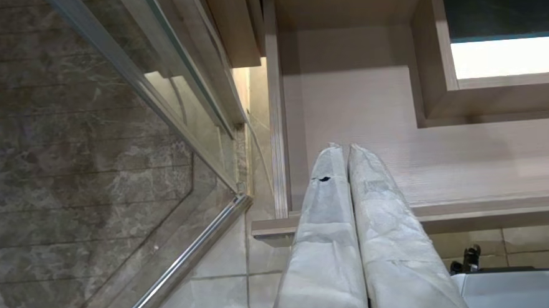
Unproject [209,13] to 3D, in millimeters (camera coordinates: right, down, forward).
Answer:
(-94, -199, 592)

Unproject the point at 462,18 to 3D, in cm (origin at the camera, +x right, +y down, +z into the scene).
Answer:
(33.2, -24.2, 70.5)

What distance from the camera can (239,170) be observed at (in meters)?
0.844

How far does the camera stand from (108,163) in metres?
0.866

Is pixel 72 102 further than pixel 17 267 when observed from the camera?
Yes

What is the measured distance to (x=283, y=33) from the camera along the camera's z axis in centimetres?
69.9

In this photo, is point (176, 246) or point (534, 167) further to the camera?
point (176, 246)

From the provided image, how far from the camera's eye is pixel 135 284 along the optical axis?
0.777m

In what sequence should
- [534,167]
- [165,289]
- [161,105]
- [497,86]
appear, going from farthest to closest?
[165,289]
[534,167]
[497,86]
[161,105]

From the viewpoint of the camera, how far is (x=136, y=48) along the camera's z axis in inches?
15.42

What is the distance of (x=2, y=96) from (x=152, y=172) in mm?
376

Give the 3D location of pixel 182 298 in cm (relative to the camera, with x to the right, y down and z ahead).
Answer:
(-18.4, 28.3, 78.7)

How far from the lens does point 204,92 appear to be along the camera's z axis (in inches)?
25.52

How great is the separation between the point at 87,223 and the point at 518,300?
2.596 ft

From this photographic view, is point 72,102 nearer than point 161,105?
No

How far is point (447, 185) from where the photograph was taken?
24.12 inches

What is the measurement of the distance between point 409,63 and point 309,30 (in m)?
0.179

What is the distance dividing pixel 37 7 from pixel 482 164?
3.158 ft

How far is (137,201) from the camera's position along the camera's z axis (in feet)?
2.743

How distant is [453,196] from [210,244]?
1.540 feet

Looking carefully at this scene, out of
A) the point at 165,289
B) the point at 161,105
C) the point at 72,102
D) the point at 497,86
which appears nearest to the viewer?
the point at 161,105

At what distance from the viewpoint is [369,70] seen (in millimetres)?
672

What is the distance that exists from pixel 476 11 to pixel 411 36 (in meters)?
0.148
